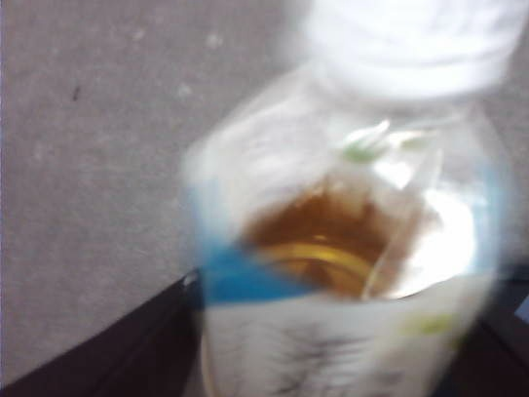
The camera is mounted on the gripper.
(1) To get my fingers lined up with the bottle, which way and how far do I move sideways, in centimeters? Just the number. Count right as positive.
Solution: 1.0
(2) Compute the distance along the gripper's forward axis from the finger tips to the bottle. In centimeters, please. Just the number.
Solution: 5.4
